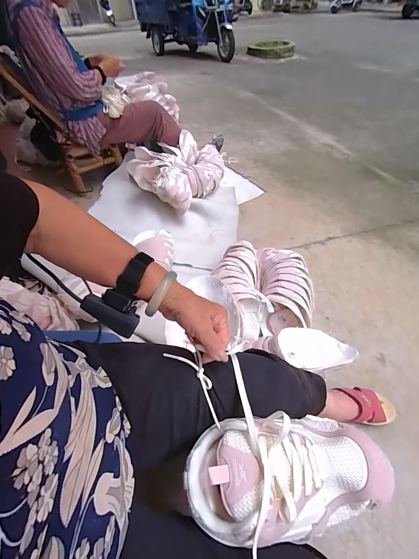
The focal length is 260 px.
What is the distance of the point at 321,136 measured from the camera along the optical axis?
1923mm

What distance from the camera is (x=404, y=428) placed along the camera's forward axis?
64.3 centimetres

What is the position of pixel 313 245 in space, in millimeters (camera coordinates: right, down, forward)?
(453, -147, 1116)

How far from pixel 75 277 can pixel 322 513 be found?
0.768 meters

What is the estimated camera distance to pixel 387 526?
54.0 cm

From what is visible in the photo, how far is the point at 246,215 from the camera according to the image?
4.199 feet

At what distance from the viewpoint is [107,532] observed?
228 millimetres

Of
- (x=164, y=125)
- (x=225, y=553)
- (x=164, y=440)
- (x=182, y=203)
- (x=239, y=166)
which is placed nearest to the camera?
(x=225, y=553)

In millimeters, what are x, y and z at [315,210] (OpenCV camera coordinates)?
(538, -351, 1304)

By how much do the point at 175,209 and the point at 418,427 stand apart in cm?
113.4

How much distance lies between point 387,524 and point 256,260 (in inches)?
28.39

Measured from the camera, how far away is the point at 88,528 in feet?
0.697

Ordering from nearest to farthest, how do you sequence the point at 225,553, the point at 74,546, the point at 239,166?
the point at 74,546 < the point at 225,553 < the point at 239,166

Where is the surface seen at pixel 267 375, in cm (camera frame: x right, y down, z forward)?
(7.9, 13.3, 35.4)

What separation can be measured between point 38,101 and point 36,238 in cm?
118.6

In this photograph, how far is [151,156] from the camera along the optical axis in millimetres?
1234

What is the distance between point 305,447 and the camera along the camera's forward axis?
0.292 meters

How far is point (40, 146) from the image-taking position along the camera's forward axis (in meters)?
1.262

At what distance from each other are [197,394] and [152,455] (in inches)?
3.91

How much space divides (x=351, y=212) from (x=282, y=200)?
34.0cm

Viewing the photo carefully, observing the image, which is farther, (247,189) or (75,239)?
(247,189)

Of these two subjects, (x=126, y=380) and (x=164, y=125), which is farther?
(x=164, y=125)

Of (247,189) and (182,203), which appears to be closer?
(182,203)
